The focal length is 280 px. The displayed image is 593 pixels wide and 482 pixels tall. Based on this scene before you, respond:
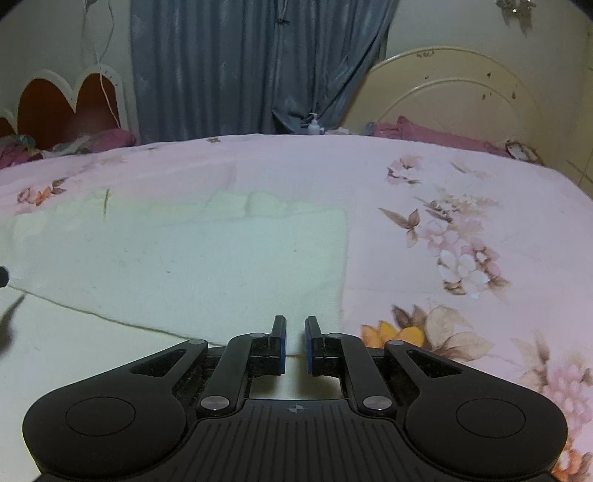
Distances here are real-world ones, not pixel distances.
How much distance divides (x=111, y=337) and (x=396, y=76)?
1633 millimetres

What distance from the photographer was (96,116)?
117.1 centimetres

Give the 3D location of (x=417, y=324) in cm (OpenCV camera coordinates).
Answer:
(9.4, 5.3, 19.5)

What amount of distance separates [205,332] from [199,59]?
146.8 cm

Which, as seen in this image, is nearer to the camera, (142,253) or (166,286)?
(166,286)

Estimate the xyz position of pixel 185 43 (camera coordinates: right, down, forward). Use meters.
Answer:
(-0.562, -1.085, 1.008)

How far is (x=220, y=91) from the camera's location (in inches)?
48.36

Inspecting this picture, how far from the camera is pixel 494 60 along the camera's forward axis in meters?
1.045

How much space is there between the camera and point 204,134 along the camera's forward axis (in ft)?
4.531

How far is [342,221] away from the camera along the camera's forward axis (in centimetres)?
27.8

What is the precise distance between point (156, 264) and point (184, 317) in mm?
66

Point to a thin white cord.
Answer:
(103, 89)

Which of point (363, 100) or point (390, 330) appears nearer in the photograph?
point (390, 330)

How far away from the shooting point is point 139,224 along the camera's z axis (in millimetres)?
257

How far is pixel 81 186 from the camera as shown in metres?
0.311

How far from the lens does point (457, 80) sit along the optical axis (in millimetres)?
1181

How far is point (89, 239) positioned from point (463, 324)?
36.9cm

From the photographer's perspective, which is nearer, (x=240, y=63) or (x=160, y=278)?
(x=160, y=278)
